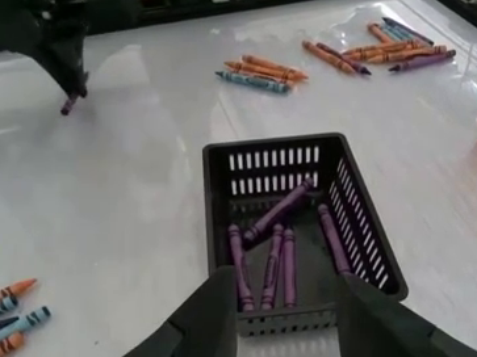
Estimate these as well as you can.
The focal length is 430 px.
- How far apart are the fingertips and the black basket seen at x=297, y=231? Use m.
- Around 0.233 metres, I'd say.
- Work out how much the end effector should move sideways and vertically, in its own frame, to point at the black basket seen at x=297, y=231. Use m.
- Move the gripper 0.029 metres to the right and 0.074 metres down.
